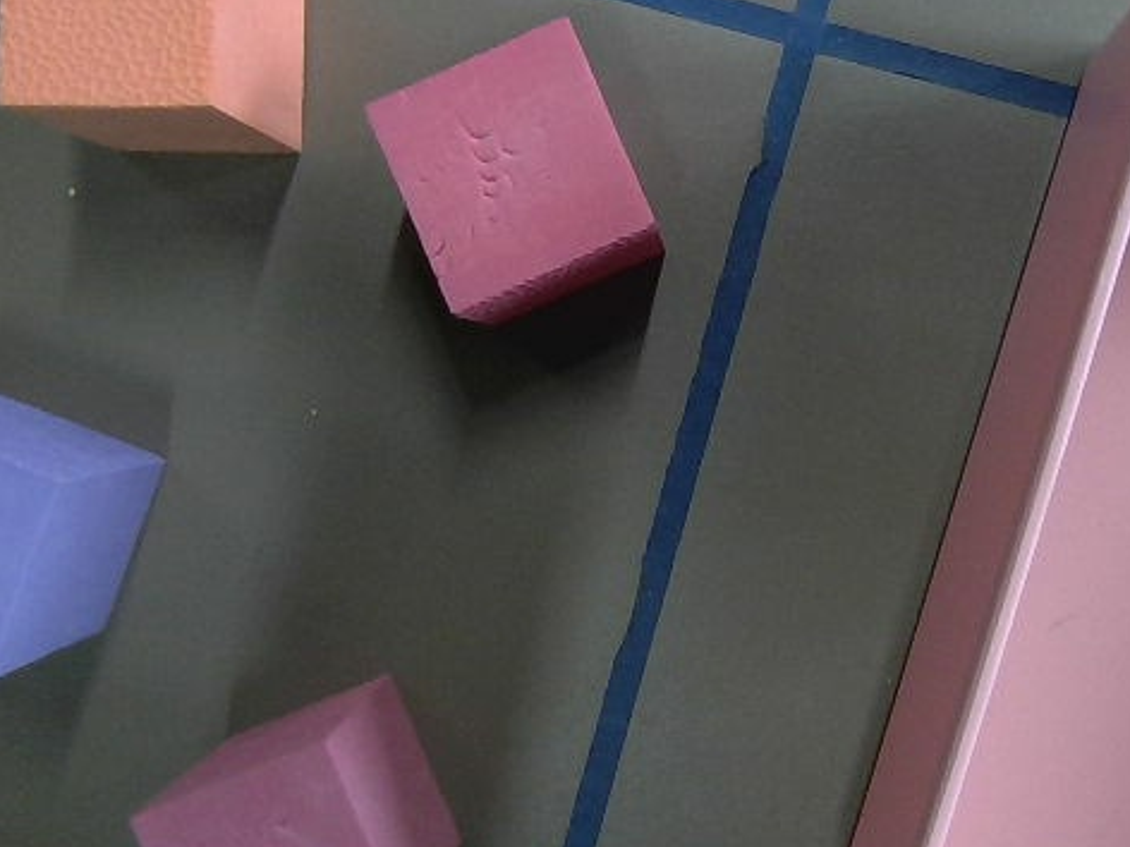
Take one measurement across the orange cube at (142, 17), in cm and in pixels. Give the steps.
Physical size ≈ 8.2 cm
Edge pixels: (1, 17), (302, 17)
Size in pixels = 302 − 1 = 301 px
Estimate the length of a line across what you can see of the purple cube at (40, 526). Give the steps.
Physical size ≈ 7.7 cm
Edge pixels: (40, 410), (40, 656)
Size in pixels = 656 − 410 = 246 px
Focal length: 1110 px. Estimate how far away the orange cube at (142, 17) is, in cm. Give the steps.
Distance from the camera = focal length × physical size / size in pixels = 1110 × 8.2 / 301 = 30.2 cm
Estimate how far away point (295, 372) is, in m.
0.355
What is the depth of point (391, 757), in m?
0.332
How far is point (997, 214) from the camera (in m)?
0.348
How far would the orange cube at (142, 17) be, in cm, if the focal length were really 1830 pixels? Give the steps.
Distance from the camera = focal length × physical size / size in pixels = 1830 × 8.2 / 301 = 49.9 cm
